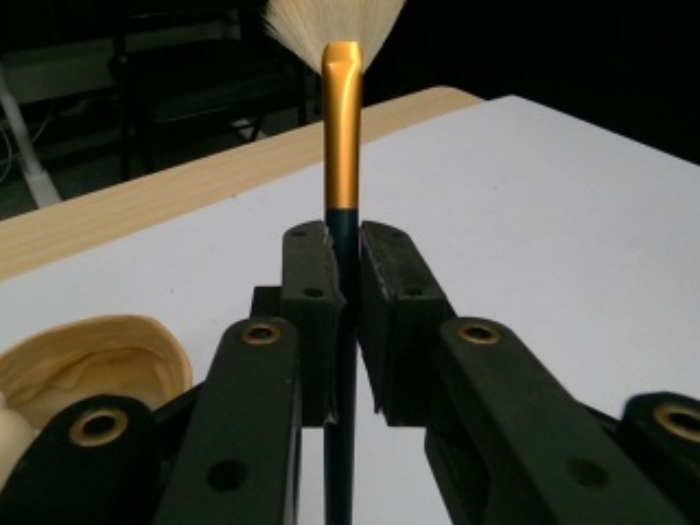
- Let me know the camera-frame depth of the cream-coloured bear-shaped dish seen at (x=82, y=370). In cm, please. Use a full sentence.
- The cream-coloured bear-shaped dish seen at (x=82, y=370) has a depth from the camera of 18.7 centimetres.
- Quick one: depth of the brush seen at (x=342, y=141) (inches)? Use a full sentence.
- The brush seen at (x=342, y=141) is at a depth of 3.7 inches.
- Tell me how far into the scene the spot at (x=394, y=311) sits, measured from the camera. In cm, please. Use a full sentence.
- From the lens, the spot at (x=394, y=311) is about 7.9 centimetres away.
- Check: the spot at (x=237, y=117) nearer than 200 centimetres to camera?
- Yes
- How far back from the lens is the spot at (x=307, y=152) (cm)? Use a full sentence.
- The spot at (x=307, y=152) appears at a camera distance of 47.8 centimetres.
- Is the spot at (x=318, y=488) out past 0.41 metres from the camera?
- No
